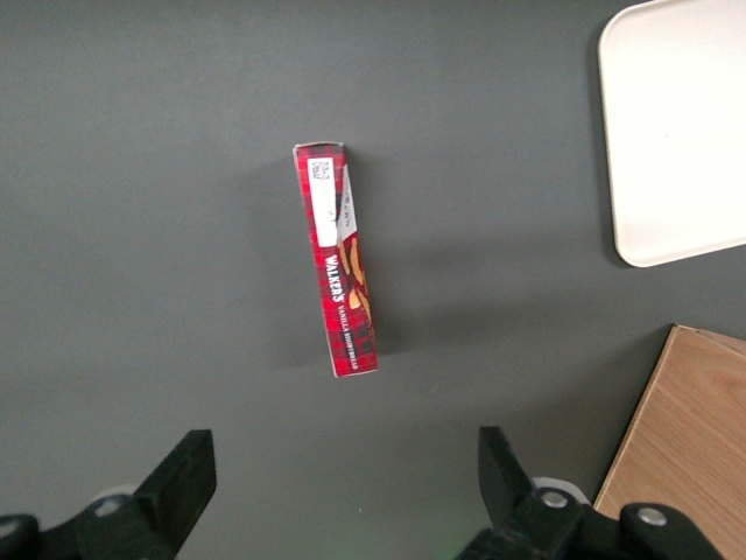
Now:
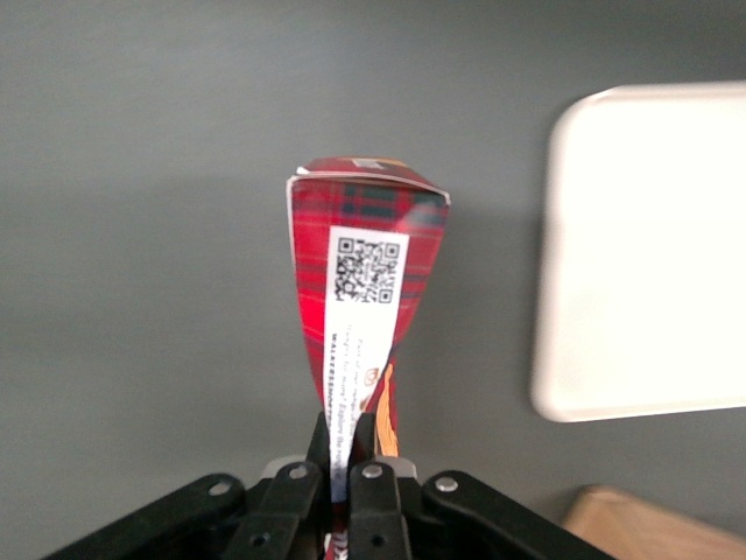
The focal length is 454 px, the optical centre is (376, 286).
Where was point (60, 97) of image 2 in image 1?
[267, 93]
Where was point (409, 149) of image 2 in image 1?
[493, 80]
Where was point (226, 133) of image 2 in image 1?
[371, 94]
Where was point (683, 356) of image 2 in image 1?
[729, 198]
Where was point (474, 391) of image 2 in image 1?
[568, 254]
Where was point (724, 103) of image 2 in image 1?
out of view
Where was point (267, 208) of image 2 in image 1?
[403, 140]
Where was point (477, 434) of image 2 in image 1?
[576, 289]
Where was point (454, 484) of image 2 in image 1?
on the gripper
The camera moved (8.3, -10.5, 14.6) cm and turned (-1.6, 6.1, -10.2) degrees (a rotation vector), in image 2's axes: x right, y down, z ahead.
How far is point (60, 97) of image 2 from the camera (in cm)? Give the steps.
Same point in image 1: (267, 93)
Lens distortion: small
Without the rotation = (267, 93) rotated by (1.6, -6.1, 10.2) degrees = (252, 51)
Shift in x = 252 - 60 = 192 px
Pixels from centre = 252 - 376 = -124 px
Depth = (focal length * move right - pixels from centre * move ahead) / shift = (454 * 8.3 - (-124) * 14.6) / 192 = (3768.2 - (-1810.4)) / 192 = 5578.6 / 192 = 29.1 cm
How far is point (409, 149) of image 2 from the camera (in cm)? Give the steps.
Same point in image 1: (493, 80)
Lens distortion: small
Without the rotation = (493, 80) rotated by (1.6, -6.1, 10.2) degrees = (479, 90)
Shift in x = 479 - 409 = 70 px
Pixels from centre = 479 - 376 = 103 px
Depth = (focal length * move right - pixels from centre * move ahead) / shift = (454 * 8.3 - 103 * 14.6) / 70 = (3768.2 - 1503.8) / 70 = 2264.4 / 70 = 32.3 cm
